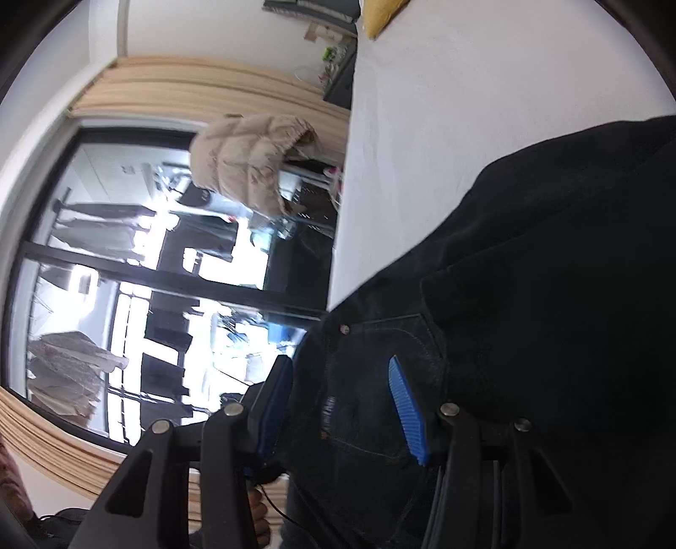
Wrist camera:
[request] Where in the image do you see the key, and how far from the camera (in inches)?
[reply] I don't see a key.
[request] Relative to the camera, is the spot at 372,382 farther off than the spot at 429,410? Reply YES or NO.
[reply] YES.
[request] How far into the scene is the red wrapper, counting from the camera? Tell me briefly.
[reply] I can't see the red wrapper here.
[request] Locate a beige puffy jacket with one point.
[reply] 249,160
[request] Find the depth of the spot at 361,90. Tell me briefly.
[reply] About 19.0 in.
